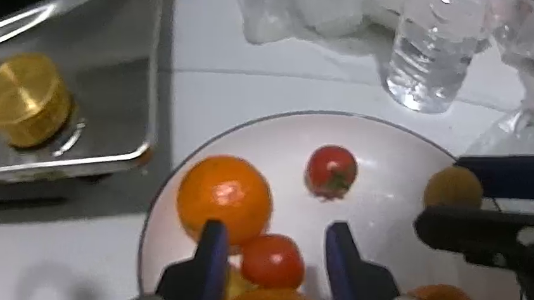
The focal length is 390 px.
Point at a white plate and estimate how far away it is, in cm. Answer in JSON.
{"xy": [382, 203], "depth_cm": 21.2}
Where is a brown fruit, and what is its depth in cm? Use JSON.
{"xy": [453, 186], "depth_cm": 13.8}
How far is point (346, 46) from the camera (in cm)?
35.8
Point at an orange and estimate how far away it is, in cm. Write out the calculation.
Pixel: (224, 188)
Opposite edges: (177, 192), (272, 207)
Apparent span = sqrt((272 - 177)^2 + (207 - 192)^2) = 96 px
Physical span ≈ 4.2 cm
Distance from the camera = focal length * physical span / apparent span = 390 * 4.2 / 96 = 17.1 cm
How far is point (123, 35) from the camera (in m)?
0.201
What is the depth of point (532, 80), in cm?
33.3
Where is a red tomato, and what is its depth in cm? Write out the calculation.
Pixel: (273, 263)
Opposite edges: (242, 259), (302, 262)
Apparent span = sqrt((302 - 242)^2 + (262 - 259)^2) = 60 px
Physical span ≈ 2.6 cm
Distance from the camera = focal length * physical span / apparent span = 390 * 2.6 / 60 = 16.9 cm
